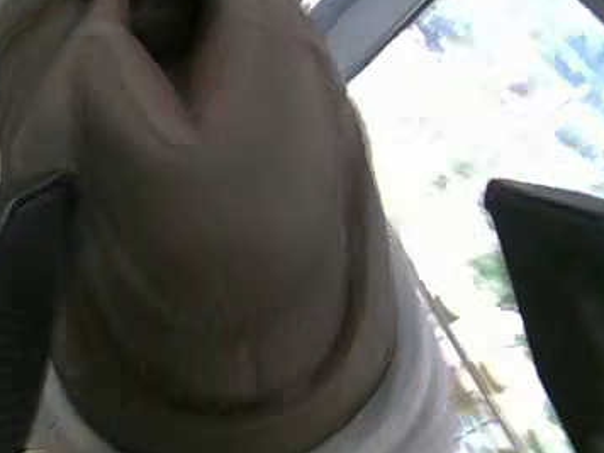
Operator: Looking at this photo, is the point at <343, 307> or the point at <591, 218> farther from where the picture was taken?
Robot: The point at <343, 307> is further.
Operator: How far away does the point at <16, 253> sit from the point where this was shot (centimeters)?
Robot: Looks like 7.6 cm.
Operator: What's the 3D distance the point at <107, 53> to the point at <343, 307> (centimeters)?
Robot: approx 5.4 cm
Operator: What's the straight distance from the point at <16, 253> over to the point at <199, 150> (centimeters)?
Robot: I'd say 2.8 cm.
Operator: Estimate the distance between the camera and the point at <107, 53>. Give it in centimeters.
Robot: Roughly 10.0 cm.
